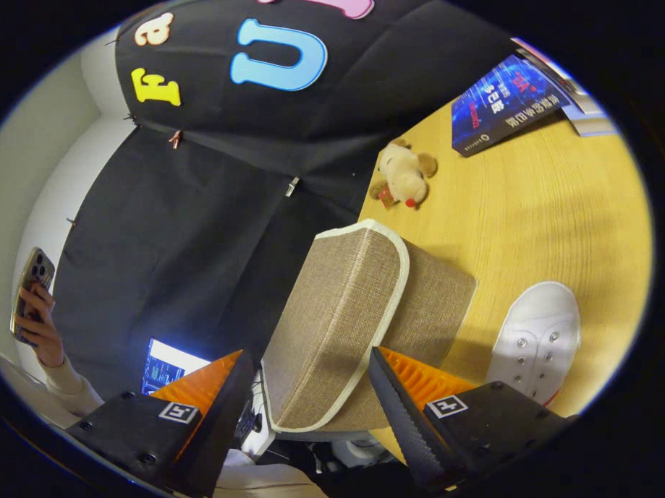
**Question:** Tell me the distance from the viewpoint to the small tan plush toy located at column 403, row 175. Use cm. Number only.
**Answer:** 45.4

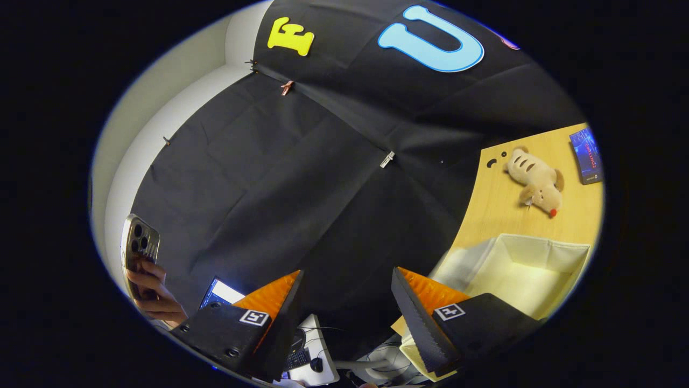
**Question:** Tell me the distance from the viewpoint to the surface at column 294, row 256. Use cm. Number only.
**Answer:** 69.4

